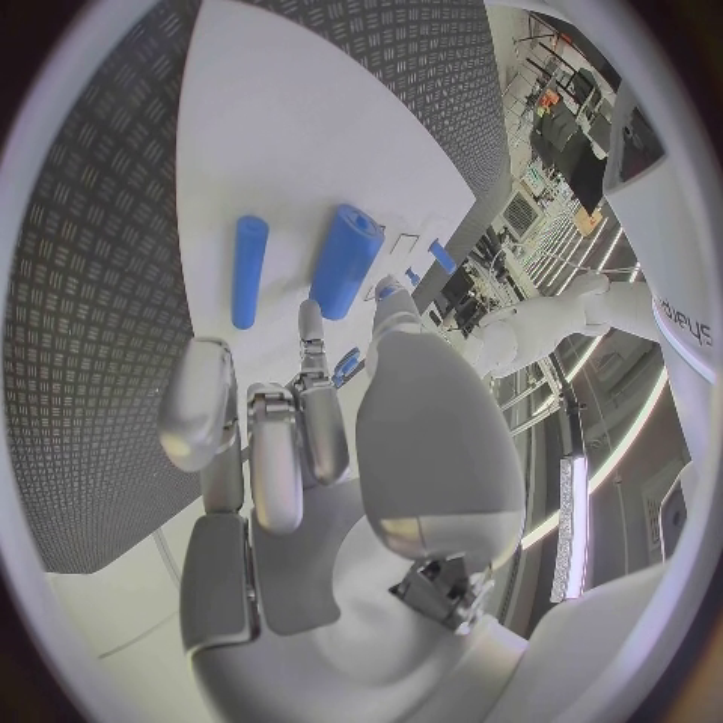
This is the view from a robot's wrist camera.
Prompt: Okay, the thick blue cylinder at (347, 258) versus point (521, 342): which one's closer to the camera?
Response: the thick blue cylinder at (347, 258)

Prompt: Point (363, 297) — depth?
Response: 0.24 m

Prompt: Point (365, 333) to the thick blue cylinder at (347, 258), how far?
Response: 0.23 m

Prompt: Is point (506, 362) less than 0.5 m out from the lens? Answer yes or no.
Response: yes

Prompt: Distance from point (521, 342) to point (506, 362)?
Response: 0.05 m

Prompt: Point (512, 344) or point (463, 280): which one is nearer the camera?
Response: point (512, 344)

